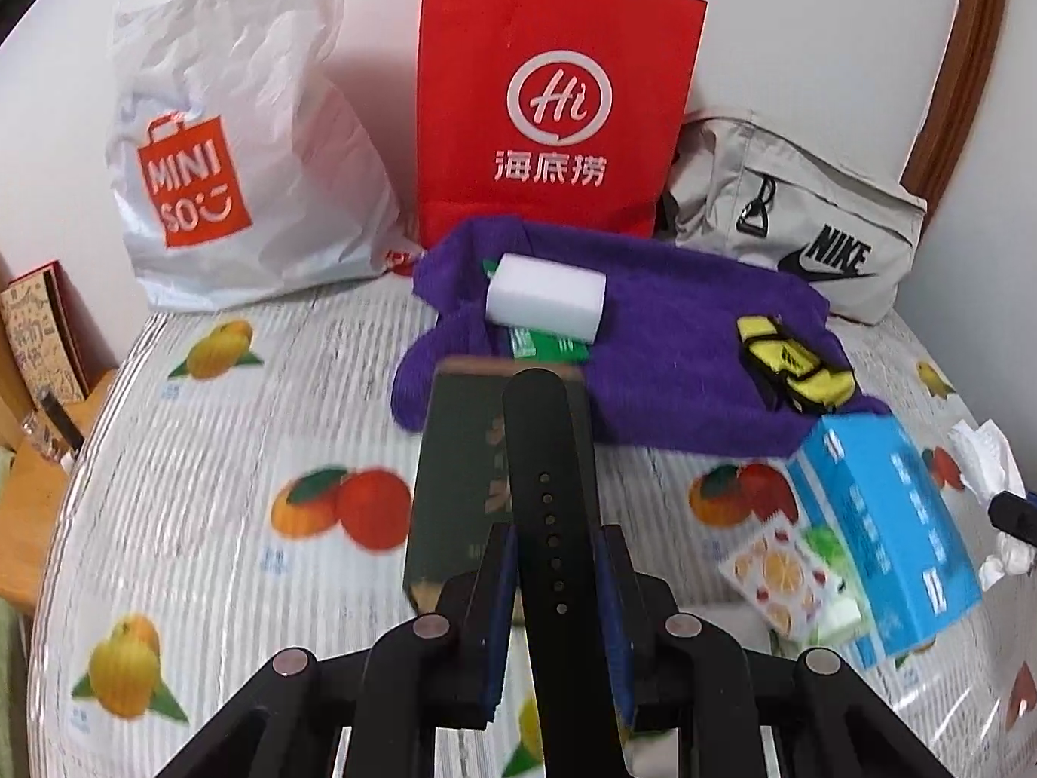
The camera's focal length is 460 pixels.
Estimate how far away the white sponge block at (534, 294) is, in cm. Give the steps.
Real size ≈ 7.9 cm
Opposite edges: (489, 285), (602, 309)
Size in the image = √((602 − 489)² + (309 − 285)²) = 116 px
Depth = focal length × real size ÷ size in the image = 460 × 7.9 ÷ 116 = 31.3 cm
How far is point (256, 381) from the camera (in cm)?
27.6
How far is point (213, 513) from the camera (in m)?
0.21
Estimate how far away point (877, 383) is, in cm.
39.1
